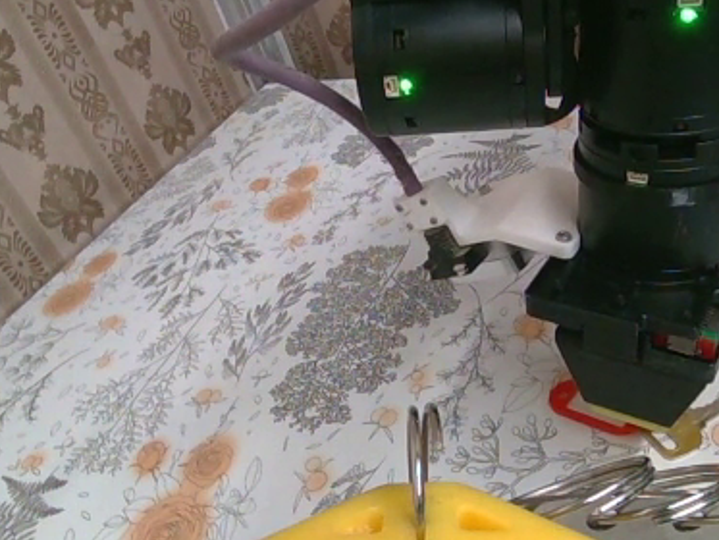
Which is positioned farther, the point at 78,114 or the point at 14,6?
the point at 78,114

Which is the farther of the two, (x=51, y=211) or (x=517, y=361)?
(x=51, y=211)

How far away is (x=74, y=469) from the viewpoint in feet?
1.438

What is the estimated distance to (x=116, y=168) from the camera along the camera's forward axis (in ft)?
2.355

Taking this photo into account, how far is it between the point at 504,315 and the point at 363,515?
1.151 feet

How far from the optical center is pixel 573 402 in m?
0.360

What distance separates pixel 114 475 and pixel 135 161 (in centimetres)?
38.8

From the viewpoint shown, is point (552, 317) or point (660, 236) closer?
point (660, 236)

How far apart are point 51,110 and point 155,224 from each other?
0.137 meters

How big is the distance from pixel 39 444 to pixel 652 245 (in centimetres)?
38.0

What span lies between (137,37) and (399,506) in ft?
2.366

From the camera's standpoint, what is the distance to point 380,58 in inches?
9.00

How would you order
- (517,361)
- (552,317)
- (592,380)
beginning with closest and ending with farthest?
(552,317) < (592,380) < (517,361)

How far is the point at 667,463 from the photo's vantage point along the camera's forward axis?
0.319m

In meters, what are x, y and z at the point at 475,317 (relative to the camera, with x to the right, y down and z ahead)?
(0.067, 0.027, 0.430)

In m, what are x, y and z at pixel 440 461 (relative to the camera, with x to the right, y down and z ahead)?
(0.039, 0.092, 0.361)

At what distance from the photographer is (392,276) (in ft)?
1.586

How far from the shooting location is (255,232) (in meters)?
0.581

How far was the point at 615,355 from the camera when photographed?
0.851 ft

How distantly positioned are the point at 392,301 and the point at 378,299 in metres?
0.010

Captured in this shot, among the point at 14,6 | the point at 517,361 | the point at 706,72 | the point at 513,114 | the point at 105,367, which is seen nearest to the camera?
the point at 706,72

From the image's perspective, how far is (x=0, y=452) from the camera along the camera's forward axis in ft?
1.542

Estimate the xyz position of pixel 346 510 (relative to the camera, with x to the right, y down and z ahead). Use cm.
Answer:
(-0.1, 2.6, 8.3)
